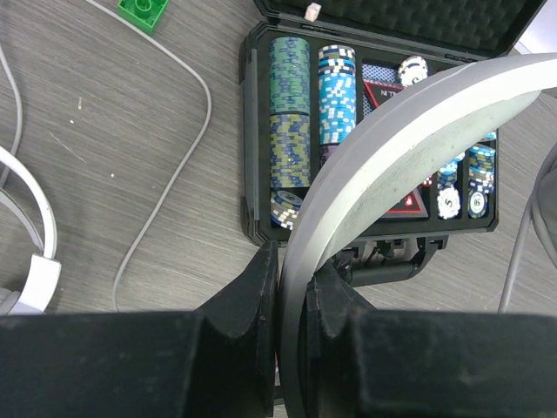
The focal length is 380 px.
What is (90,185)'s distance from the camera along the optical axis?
34.0 cm

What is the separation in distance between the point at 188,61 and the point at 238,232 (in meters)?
0.18

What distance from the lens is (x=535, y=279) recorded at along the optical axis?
0.58 m

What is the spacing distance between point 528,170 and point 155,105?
1.821 feet

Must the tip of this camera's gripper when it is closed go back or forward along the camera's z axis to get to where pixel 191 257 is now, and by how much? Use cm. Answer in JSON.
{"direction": "forward", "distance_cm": 22.5}

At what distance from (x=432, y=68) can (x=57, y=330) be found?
18.48 inches

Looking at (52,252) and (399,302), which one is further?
(399,302)

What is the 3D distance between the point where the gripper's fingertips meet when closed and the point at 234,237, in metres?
0.25

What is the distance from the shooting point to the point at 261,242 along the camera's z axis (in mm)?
351

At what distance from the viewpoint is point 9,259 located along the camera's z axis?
0.32 metres

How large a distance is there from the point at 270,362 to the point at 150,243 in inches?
11.20

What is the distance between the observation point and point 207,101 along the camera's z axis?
378 mm

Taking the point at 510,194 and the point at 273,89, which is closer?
the point at 273,89

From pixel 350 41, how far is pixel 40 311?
1.183 feet

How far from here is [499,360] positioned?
3.1cm

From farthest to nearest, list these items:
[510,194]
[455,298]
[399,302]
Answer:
1. [510,194]
2. [455,298]
3. [399,302]

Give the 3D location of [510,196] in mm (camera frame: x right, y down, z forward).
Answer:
(355, -19, 556)

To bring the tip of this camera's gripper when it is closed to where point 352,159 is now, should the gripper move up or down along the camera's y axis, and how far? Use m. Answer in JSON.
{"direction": "up", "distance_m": 0.032}

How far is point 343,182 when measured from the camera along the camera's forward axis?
0.333 ft

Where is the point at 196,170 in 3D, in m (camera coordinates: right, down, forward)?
(-0.080, -0.038, 0.375)

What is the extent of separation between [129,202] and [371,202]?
281 millimetres

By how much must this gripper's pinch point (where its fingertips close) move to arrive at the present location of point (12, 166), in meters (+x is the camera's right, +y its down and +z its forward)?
(-0.197, -0.049, 0.131)

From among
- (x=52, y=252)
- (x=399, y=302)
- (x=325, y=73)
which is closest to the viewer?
(x=52, y=252)

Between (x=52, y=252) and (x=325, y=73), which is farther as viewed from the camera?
(x=325, y=73)

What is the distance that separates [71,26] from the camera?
332mm

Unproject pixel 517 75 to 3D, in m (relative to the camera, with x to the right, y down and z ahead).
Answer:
(0.063, -0.035, 0.095)

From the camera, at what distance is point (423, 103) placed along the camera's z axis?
0.10 metres
